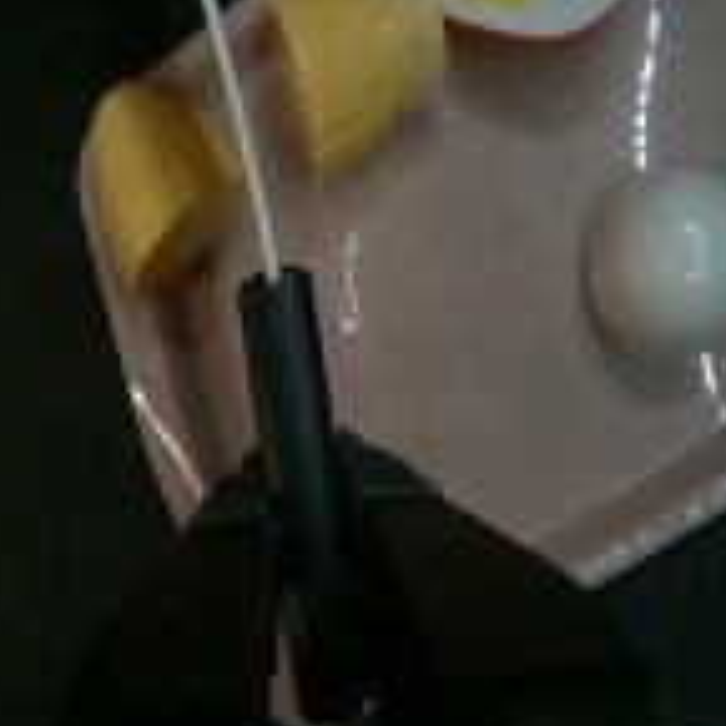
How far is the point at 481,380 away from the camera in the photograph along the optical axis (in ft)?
0.966

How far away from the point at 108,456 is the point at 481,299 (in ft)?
0.505

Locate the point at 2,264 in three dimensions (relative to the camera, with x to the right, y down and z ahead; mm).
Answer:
(-150, -31, 318)

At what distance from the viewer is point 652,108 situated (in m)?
0.292

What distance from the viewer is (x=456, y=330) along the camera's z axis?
0.971 ft

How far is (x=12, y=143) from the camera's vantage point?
1.045 feet

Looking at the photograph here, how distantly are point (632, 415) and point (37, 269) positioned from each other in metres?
0.235

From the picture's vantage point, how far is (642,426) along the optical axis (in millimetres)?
289

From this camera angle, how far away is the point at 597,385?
29.1cm

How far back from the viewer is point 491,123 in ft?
0.975

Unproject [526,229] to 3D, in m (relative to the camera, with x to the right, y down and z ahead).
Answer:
(0.059, -0.036, 0.295)

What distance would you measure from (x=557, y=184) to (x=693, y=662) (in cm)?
13.7

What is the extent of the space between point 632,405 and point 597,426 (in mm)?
13

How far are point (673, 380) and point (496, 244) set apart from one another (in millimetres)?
71

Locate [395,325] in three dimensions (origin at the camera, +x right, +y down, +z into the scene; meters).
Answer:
(0.012, -0.010, 0.298)

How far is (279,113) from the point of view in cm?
30.1

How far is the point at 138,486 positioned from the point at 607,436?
7.04 inches

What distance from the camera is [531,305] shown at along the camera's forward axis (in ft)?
0.964
